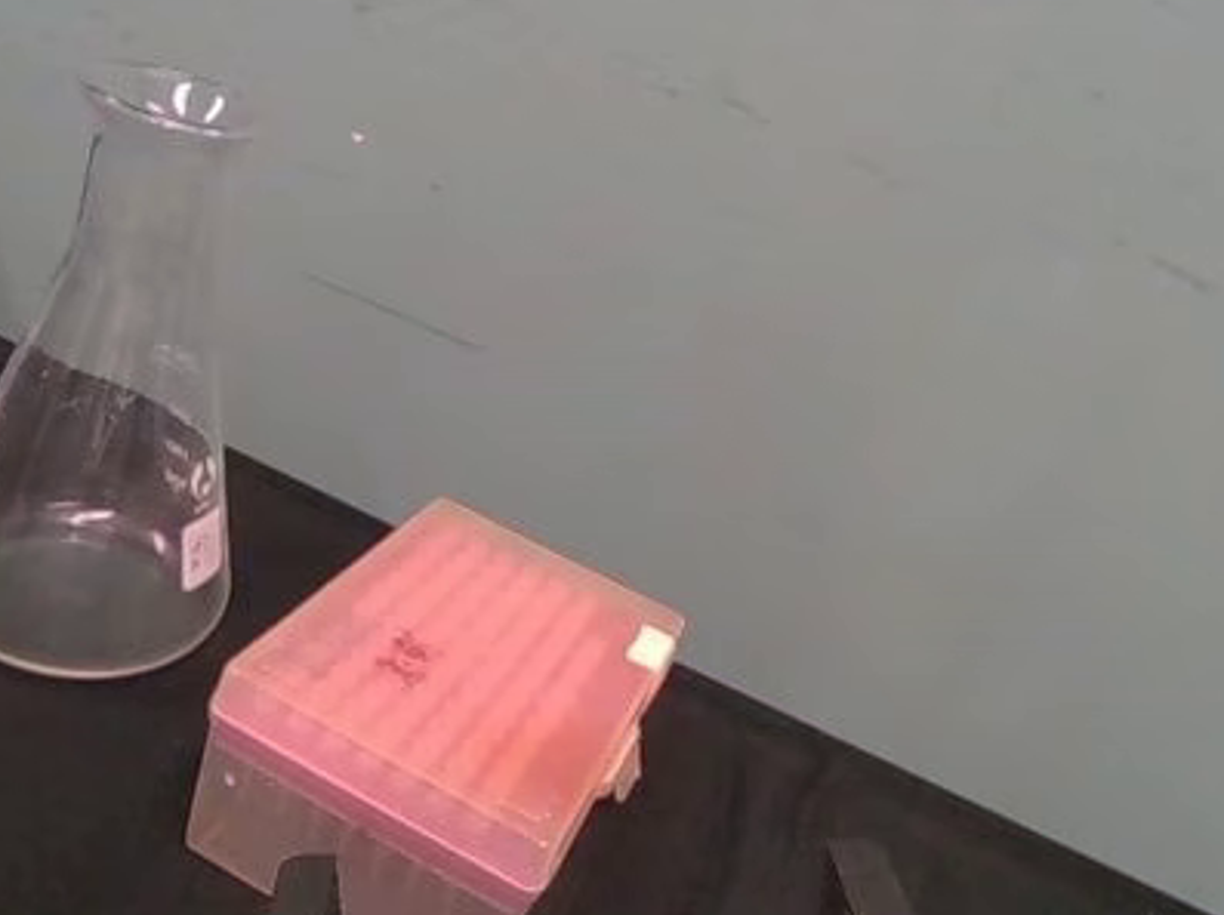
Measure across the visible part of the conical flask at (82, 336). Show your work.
Physical span ≈ 14.9 cm
Endpoints: (69, 676), (93, 79)
Apparent span = √((93 − 69)² + (676 − 79)²) = 597 px
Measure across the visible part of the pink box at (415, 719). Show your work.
Physical span ≈ 8.1 cm
Endpoints: (272, 633), (580, 819)
Apparent span = √((580 − 272)² + (819 − 633)²) = 360 px
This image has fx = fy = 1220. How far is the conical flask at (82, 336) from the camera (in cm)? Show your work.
Depth = focal length × physical span ÷ apparent span = 1220 × 14.9 ÷ 597 = 30.4 cm
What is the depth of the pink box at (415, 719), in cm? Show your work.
Depth = focal length × physical span ÷ apparent span = 1220 × 8.1 ÷ 360 = 27.4 cm
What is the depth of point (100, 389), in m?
0.297
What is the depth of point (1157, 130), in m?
0.526
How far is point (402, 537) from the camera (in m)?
0.329
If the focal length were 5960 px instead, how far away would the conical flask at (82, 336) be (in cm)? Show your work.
Depth = focal length × physical span ÷ apparent span = 5960 × 14.9 ÷ 597 = 148.8 cm
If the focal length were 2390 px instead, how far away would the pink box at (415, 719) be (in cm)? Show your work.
Depth = focal length × physical span ÷ apparent span = 2390 × 8.1 ÷ 360 = 53.8 cm
